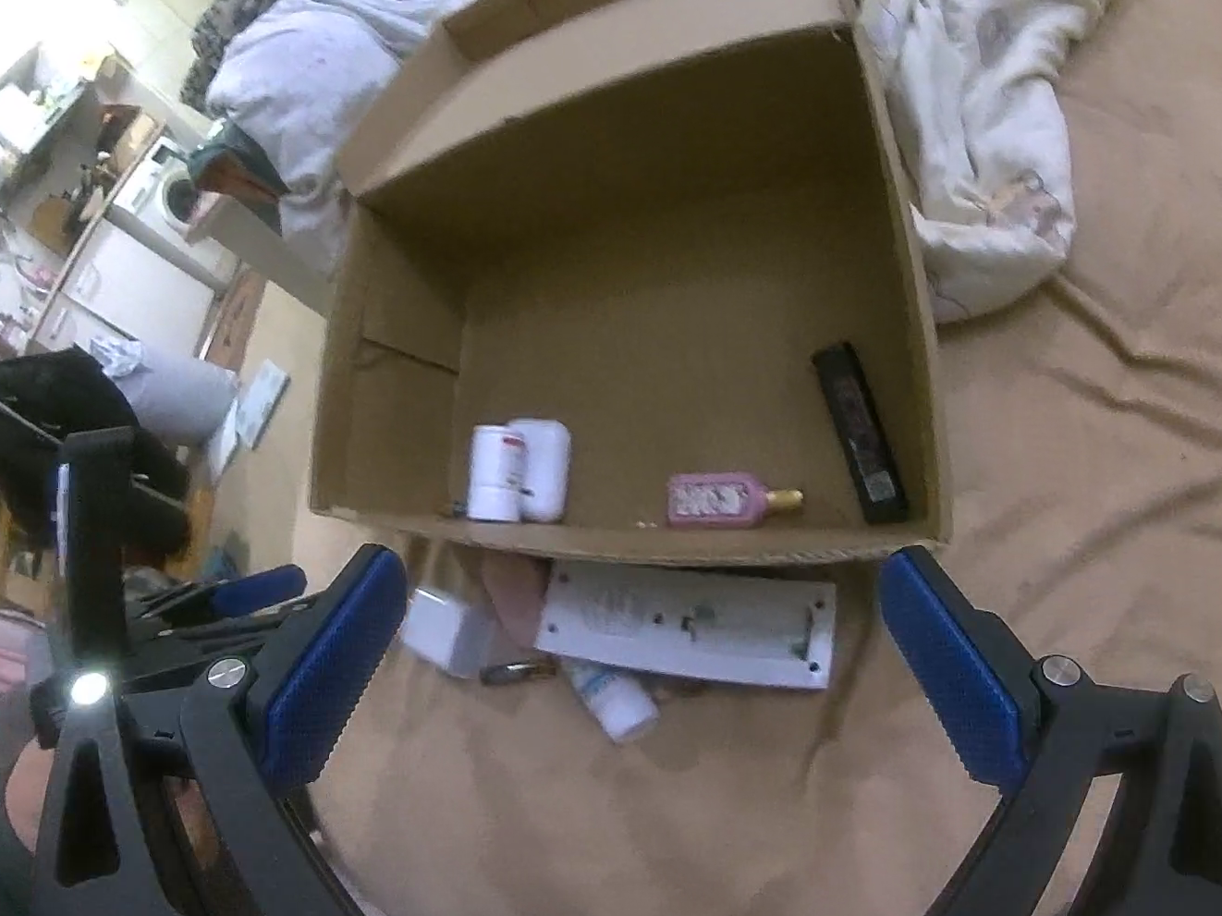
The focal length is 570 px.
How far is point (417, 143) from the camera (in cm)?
29.1
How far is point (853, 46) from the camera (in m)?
0.177
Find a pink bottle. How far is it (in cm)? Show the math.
Position in the image: (717, 500)
Edges: (667, 500), (803, 500)
Span in pixels = 803 - 667 = 136 px
Physical span ≈ 6.2 cm
Depth = focal length · physical span / span in pixels = 570 · 6.2 / 136 = 26.0 cm
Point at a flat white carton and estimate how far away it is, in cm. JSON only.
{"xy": [690, 623], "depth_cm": 21.4}
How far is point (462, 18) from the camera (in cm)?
35.1
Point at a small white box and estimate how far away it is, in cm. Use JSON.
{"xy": [449, 628], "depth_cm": 26.2}
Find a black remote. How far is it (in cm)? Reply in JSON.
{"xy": [861, 433], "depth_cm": 23.1}
